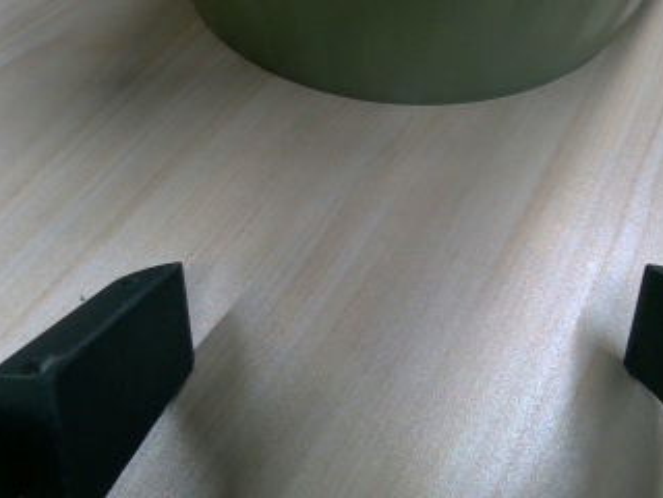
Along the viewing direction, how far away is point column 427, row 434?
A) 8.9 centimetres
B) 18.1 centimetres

A

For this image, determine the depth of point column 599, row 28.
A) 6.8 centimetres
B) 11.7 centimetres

B

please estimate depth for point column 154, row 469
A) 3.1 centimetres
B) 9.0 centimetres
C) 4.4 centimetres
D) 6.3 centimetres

B

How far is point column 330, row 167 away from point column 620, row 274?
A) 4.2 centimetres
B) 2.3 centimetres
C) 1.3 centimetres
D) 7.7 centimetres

D

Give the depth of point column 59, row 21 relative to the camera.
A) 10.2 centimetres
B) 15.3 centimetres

B

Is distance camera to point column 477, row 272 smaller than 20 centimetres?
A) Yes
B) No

A

